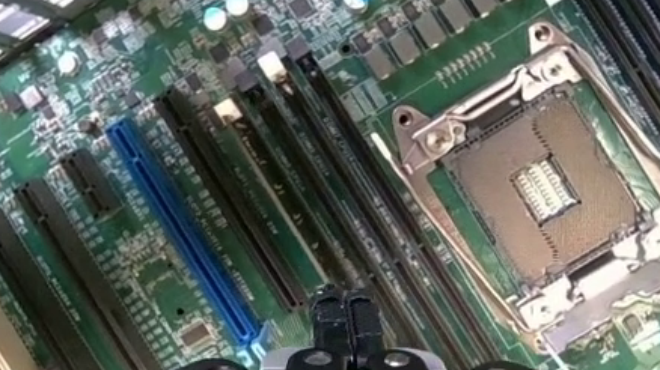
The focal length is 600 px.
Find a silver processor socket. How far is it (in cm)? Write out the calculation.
Location: (556, 185)
Edge pixels: (479, 89), (626, 295)
Size in pixels = sqrt((626 - 479)**2 + (295 - 89)**2) = 253 px
Actual size ~ 8.5 cm
Distance = focal length * actual size / size in pixels = 600 * 8.5 / 253 = 20.2 cm
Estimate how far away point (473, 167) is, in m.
0.208
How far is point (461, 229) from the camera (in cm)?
21.1
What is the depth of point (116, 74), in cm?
21.8
